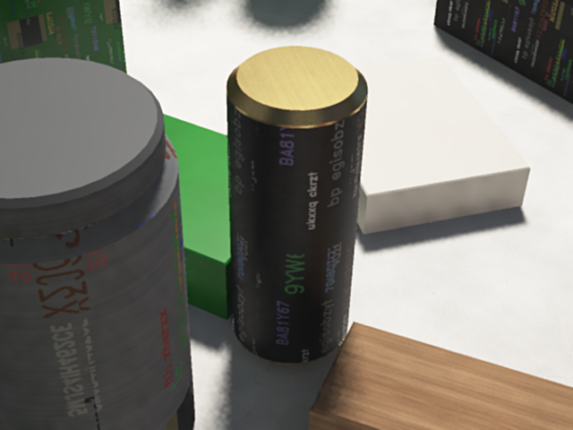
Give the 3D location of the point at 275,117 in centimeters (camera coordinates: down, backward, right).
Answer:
(-3.4, -33.6, -0.4)

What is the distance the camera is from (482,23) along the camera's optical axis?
0.62 metres

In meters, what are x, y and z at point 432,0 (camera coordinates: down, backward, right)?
(-0.155, -0.689, 0.106)

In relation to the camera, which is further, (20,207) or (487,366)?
(487,366)

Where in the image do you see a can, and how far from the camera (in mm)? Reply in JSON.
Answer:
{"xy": [294, 199], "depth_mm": 356}

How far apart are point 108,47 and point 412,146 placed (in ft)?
0.65

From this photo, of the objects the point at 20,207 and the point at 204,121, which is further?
the point at 204,121

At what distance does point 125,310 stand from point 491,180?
25.0cm

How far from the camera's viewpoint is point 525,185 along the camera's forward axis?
0.50m

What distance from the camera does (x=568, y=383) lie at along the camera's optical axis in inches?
16.35

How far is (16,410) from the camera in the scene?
12.53 inches

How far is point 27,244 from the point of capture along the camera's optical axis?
275mm

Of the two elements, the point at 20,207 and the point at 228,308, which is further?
the point at 228,308

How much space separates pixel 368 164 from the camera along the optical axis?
1.612ft

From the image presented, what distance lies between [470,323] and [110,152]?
0.22 m

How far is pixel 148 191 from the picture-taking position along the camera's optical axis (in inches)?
11.55

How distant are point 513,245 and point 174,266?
0.746 feet

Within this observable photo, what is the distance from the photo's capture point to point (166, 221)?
30.1 cm
